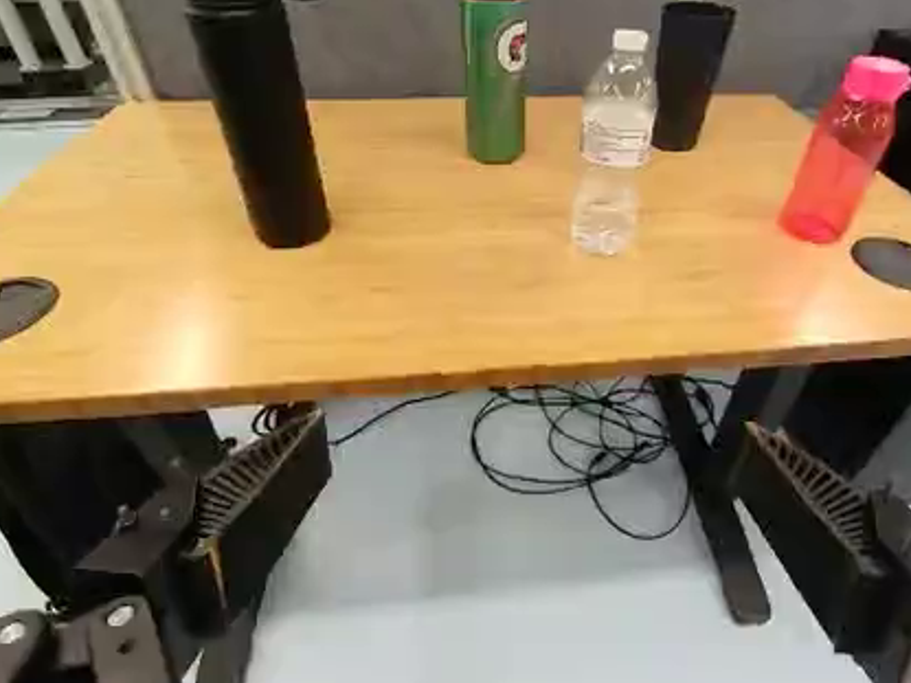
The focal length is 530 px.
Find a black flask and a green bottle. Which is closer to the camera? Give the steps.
Black flask: at (260, 119), depth ≈ 44.0 cm
Green bottle: at (495, 86), depth ≈ 61.6 cm
Compare the depths: 44.0 < 61.6
Answer: black flask
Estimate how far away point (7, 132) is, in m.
2.419
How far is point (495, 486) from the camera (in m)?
1.119
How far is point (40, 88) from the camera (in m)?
2.514
